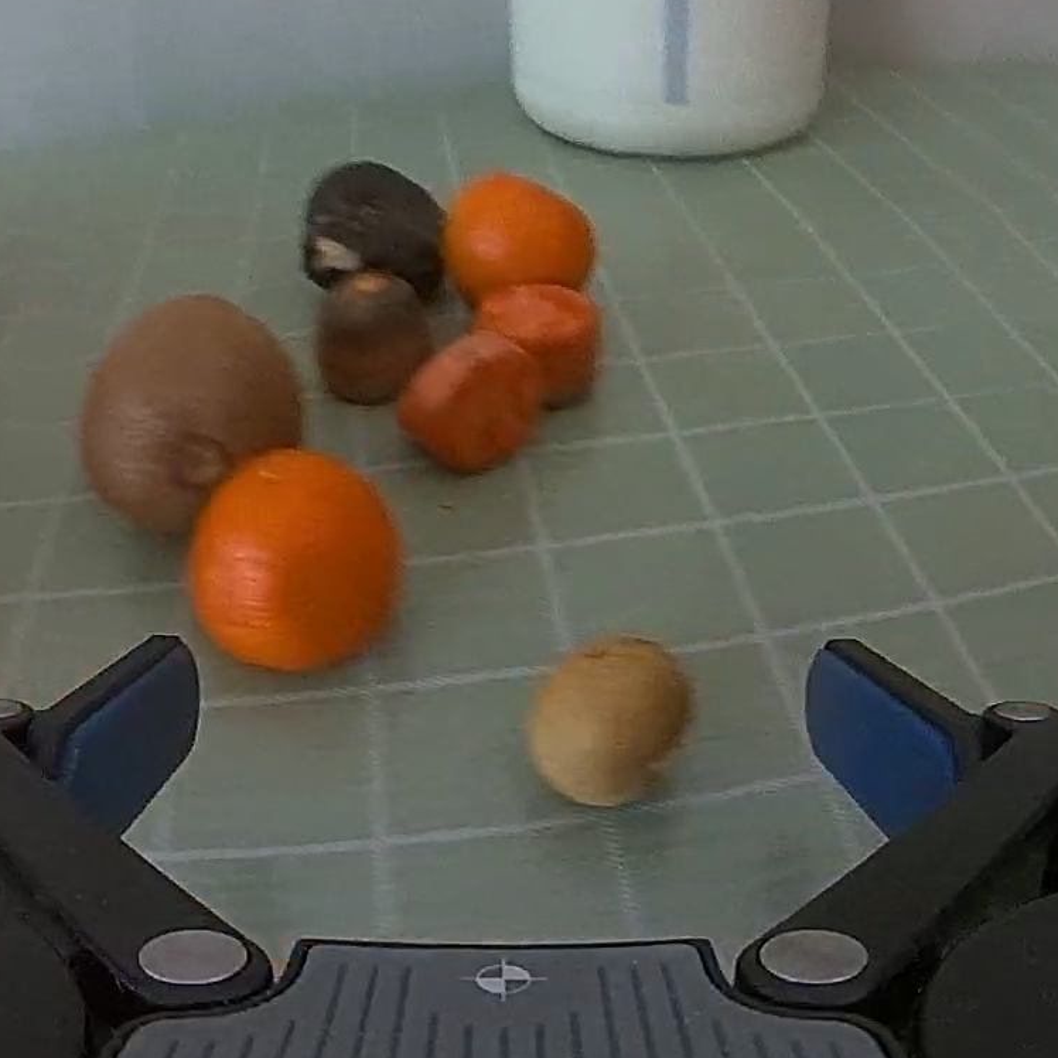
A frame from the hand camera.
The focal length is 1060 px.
Q: To stop the small tan kiwi located at (608, 719) from being pushed sideways into the large brown kiwi located at (188, 409), which side of the small tan kiwi located at (608, 719) should a stopper go on, left or right, as the camera sees it?
A: right
B: left
A: B: left
Q: Turn the image upside down: which of the large brown kiwi located at (188, 409) or the small tan kiwi located at (608, 719) would now appear higher?
A: the large brown kiwi
B: the small tan kiwi
A: B: the small tan kiwi
Q: A hand sweeping in sideways from the right side of the frame would come level with which one first, the small tan kiwi located at (608, 719) or the large brown kiwi located at (188, 409)?
A: the small tan kiwi
B: the large brown kiwi
A: A: the small tan kiwi
Q: After turning the picture upside down, would the orange mandarin located at (294, 560) end up nearer the top edge than the small tan kiwi located at (608, 719)?
A: yes
B: no
A: B: no
Q: If the orange mandarin located at (294, 560) swapped spots with whatever lies at the centre of the frame, would the centre item head right or left?
A: left
B: right
A: A: left
